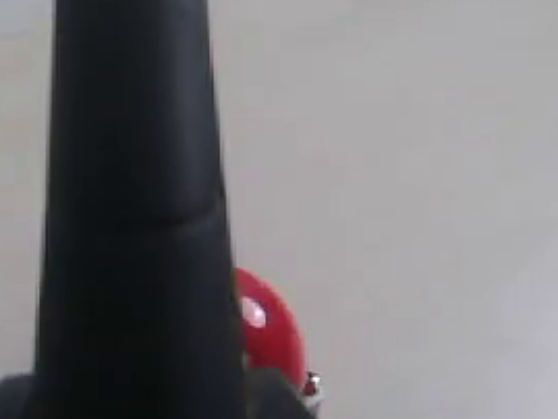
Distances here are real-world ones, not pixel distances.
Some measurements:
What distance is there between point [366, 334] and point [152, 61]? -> Roughly 43.6 cm
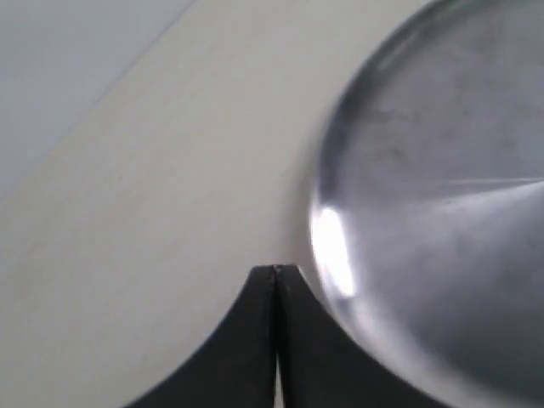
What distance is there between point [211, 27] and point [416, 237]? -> Roughly 26.9 cm
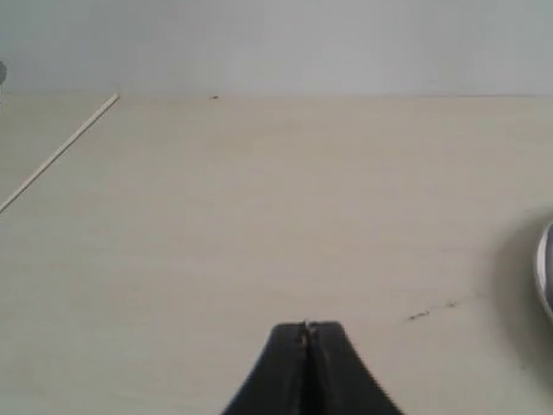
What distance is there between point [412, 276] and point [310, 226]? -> Roughly 9.5 cm
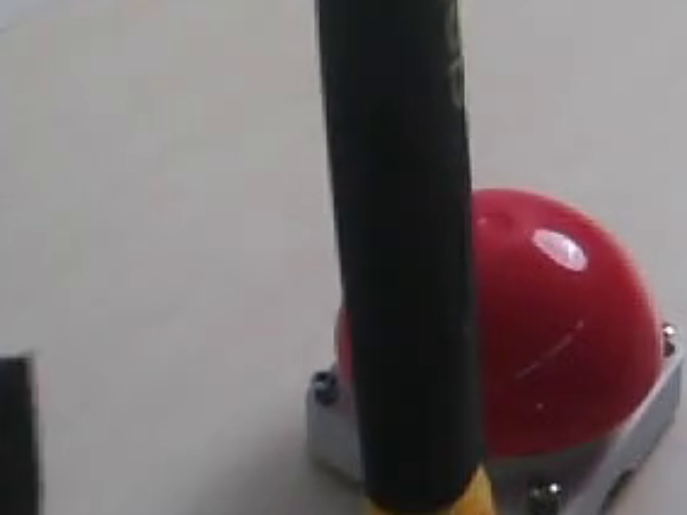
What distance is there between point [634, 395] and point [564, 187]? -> Roughly 14.4 cm
